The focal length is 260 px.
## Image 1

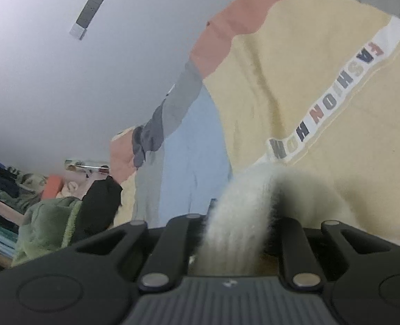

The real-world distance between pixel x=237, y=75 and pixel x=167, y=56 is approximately 1234 millimetres.
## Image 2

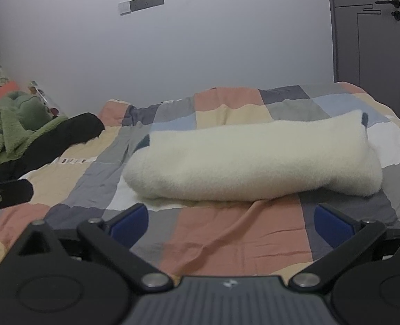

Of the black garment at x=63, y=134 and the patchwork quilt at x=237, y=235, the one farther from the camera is the black garment.
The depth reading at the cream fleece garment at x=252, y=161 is 396 millimetres.
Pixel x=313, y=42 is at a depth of 1626 millimetres.
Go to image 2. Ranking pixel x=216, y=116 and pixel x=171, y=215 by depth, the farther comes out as pixel x=216, y=116.
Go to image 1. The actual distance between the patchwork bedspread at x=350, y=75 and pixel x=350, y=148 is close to 67 millimetres.
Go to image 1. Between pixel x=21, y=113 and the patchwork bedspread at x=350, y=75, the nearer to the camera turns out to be the patchwork bedspread at x=350, y=75.
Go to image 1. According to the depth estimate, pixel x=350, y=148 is 152 millimetres from the camera.
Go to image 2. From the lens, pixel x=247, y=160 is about 400 millimetres away.
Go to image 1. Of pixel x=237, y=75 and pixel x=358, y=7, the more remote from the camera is pixel x=237, y=75.
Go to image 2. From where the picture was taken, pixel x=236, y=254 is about 328 millimetres away.
